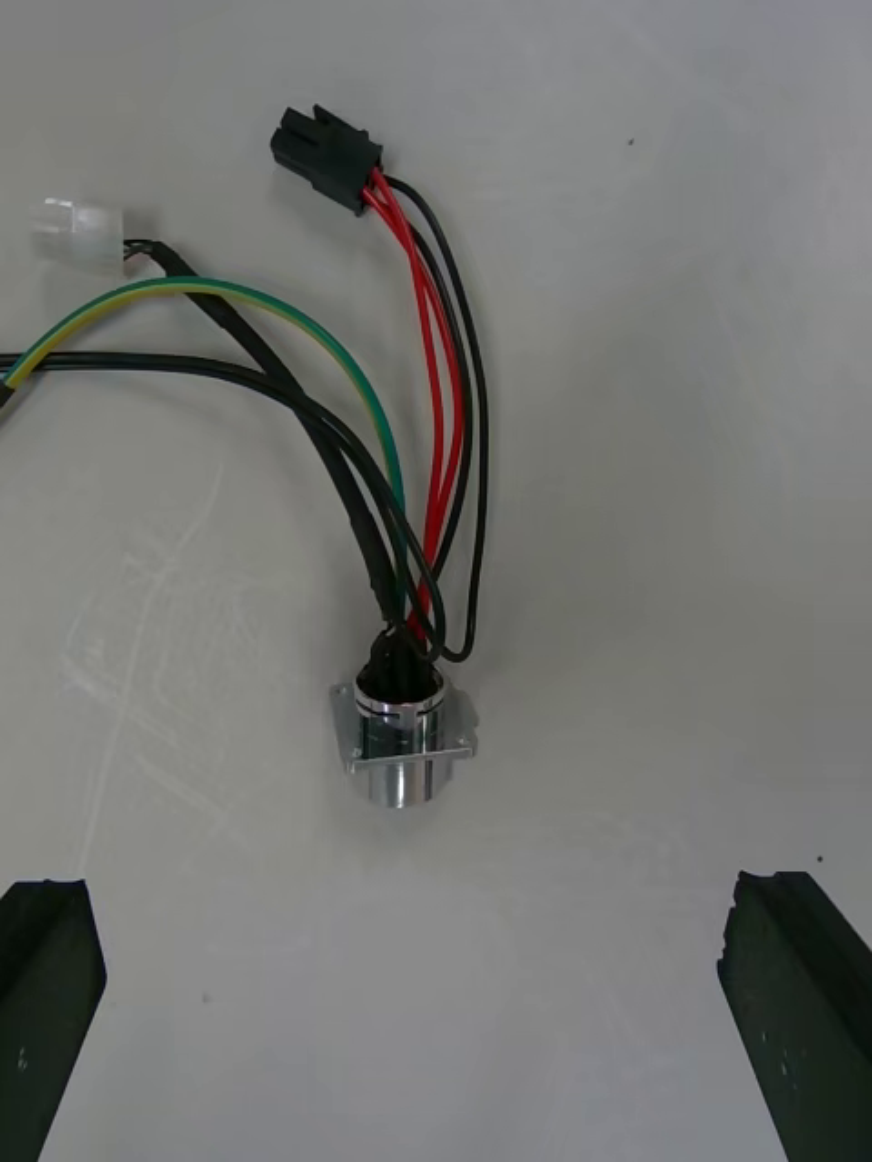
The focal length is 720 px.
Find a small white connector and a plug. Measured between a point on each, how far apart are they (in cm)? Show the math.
Small white connector: at (75, 229), depth ≈ 16.8 cm
Plug: at (327, 155), depth ≈ 16.3 cm
Difference in the image plane ≈ 6.3 cm
Depth difference = 16.8 - 16.3 = 0.5 cm
Straight-line distance = sqrt(difference in the image plane^2 + depth difference^2) = sqrt(6.3^2 + 0.5^2) = 6.3 cm
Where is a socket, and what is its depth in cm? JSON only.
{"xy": [409, 727], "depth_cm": 15.7}
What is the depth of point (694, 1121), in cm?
20.0
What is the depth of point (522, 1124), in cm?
19.5
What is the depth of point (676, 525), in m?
0.19
